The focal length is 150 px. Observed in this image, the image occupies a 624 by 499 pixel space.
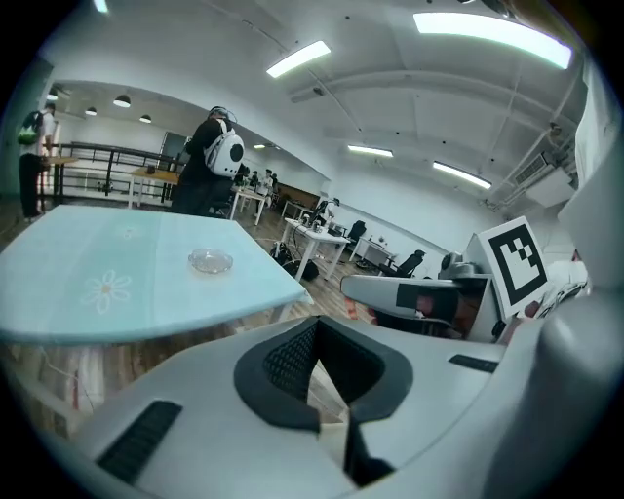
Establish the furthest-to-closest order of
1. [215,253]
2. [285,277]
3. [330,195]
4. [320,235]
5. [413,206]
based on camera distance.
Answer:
1. [330,195]
2. [413,206]
3. [320,235]
4. [285,277]
5. [215,253]

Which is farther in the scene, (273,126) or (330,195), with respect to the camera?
(330,195)

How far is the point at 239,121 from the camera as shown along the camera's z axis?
229.0cm

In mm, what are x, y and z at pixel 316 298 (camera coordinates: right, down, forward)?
(37, 658, 1825)

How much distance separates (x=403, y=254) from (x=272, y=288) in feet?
13.551

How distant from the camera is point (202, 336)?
816 mm

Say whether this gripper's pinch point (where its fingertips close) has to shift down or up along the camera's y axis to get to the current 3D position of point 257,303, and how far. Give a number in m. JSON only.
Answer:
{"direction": "down", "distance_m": 0.120}

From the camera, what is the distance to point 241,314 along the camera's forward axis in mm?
372

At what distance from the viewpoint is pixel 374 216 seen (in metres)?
4.242

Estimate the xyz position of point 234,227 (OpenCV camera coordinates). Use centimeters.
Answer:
(-50.9, -12.9, 87.8)

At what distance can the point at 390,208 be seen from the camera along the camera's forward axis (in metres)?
3.928

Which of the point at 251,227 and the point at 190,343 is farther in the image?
the point at 251,227

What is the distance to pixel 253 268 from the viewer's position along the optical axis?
57.5 centimetres

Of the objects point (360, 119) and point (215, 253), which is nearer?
point (215, 253)

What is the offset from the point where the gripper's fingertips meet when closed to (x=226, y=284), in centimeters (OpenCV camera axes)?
(-29.0, 6.6, 32.0)

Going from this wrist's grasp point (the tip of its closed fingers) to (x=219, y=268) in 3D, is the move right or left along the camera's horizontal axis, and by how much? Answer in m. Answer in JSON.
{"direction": "left", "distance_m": 0.340}

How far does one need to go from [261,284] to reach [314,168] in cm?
466.6

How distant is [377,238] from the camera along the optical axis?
4186 mm

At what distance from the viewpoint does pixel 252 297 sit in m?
0.429

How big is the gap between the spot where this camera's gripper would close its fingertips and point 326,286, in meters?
2.171

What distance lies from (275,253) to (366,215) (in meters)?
3.519

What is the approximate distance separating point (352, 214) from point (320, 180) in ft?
5.851

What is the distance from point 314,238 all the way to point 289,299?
112.8cm

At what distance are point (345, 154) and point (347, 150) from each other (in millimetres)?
321

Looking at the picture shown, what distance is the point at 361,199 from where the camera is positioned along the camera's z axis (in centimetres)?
448.5

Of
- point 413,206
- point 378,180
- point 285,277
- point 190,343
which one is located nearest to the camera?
point 285,277

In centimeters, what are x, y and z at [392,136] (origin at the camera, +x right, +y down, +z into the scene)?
(186.3, -262.1, 274.6)
